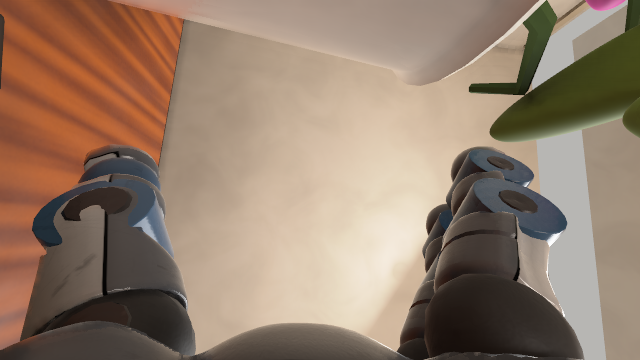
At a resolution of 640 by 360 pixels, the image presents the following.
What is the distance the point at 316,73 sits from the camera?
1.886m

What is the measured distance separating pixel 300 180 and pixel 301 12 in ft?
5.376

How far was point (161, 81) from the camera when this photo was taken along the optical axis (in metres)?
0.254

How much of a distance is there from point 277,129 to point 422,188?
3.614 feet

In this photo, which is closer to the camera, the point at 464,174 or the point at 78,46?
the point at 464,174

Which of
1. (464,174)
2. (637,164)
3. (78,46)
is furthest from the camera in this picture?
(637,164)

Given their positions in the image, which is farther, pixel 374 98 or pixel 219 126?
pixel 374 98

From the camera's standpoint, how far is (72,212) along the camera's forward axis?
0.065 metres

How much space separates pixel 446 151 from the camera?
1.890 metres

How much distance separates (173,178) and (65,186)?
1706 millimetres

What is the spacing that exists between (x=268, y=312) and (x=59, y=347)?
70.02 inches

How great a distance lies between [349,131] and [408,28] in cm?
175.6

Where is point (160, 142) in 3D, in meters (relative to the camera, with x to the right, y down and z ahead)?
(-0.162, -0.038, 0.262)

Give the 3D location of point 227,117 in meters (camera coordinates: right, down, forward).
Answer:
(-0.635, -0.429, 1.768)

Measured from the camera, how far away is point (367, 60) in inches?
6.36

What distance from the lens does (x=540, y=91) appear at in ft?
0.748

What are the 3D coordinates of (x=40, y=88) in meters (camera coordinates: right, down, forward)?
(-0.150, -0.049, 0.139)

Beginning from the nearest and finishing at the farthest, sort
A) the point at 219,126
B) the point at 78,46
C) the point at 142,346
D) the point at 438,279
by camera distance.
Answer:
the point at 142,346 < the point at 438,279 < the point at 78,46 < the point at 219,126

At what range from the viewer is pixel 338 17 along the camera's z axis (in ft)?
0.381

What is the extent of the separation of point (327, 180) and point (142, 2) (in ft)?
5.371

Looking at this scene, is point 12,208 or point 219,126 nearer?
point 12,208

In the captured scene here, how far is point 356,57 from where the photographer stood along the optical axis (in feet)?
0.525

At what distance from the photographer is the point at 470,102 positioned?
1.975 meters
